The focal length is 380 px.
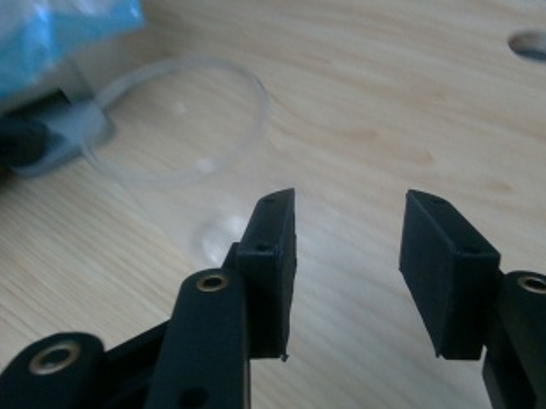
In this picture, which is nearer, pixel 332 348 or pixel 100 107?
pixel 332 348

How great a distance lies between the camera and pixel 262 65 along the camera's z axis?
327mm

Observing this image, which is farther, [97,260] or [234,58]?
[234,58]

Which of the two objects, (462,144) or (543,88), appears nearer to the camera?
(462,144)

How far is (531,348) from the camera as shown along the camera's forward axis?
53mm

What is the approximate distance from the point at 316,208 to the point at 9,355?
174mm

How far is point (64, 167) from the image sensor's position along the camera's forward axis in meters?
0.282

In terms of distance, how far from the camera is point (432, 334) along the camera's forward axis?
0.265 feet

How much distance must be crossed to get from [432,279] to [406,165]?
170 millimetres

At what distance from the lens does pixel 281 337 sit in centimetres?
7.9

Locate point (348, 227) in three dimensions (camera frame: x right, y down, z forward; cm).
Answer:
(4.4, 1.3, 21.7)

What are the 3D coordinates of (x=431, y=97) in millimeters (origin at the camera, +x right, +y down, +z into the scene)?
(118, -80, 274)

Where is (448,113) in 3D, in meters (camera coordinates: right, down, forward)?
(0.126, -0.065, 0.261)

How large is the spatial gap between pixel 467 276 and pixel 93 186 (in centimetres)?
25.0

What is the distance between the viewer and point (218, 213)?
0.236 meters

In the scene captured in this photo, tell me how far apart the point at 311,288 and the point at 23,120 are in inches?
8.22

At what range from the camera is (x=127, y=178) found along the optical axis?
266mm

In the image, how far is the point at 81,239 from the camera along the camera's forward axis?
0.785ft

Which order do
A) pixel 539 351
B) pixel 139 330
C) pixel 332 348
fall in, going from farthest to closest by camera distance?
pixel 139 330 → pixel 332 348 → pixel 539 351

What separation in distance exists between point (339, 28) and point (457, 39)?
0.345 feet

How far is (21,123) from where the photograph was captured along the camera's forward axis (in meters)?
0.253

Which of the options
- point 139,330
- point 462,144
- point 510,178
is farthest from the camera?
point 462,144

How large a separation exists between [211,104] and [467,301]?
0.868ft
